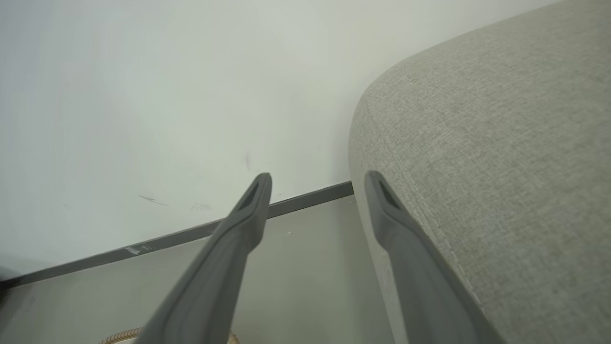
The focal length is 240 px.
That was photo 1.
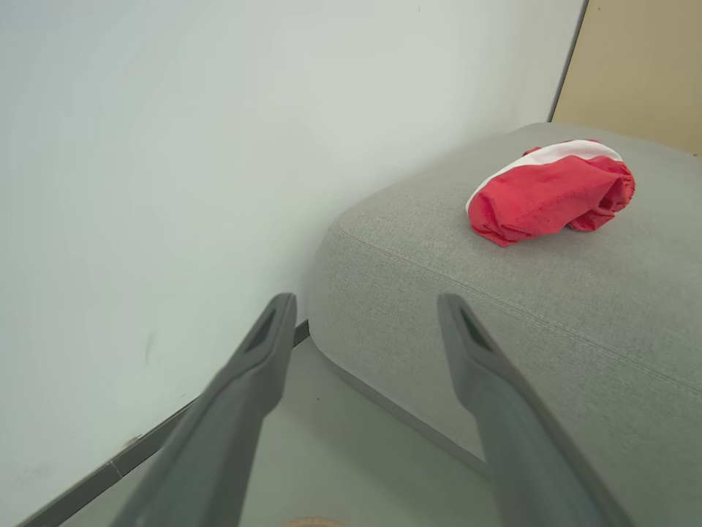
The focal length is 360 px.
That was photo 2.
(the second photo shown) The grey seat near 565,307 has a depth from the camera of 0.353 m.
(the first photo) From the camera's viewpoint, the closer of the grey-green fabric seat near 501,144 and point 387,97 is the grey-green fabric seat near 501,144.
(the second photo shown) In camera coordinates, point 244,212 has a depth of 0.520 m.
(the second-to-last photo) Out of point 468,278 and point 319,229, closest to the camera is point 468,278.
